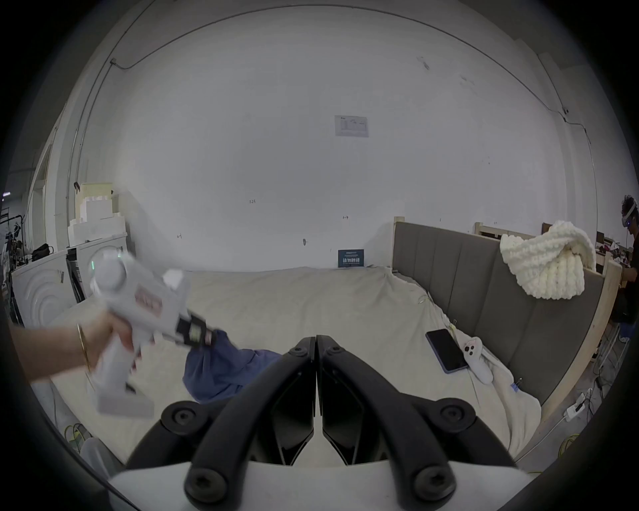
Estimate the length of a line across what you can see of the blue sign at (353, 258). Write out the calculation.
Actual size ≈ 17.4 cm
Opposite edges: (338, 258), (363, 258)
Size in the image = 363 − 338 = 25 px
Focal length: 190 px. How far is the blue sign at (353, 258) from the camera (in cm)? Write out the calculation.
Distance = focal length × actual size ÷ size in the image = 190 × 17.4 ÷ 25 = 132.2 cm
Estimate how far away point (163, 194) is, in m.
1.114
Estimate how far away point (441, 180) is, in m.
1.143
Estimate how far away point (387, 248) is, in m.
1.250
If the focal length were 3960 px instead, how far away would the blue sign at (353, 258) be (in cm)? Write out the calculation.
Distance = focal length × actual size ÷ size in the image = 3960 × 17.4 ÷ 25 = 2756.2 cm
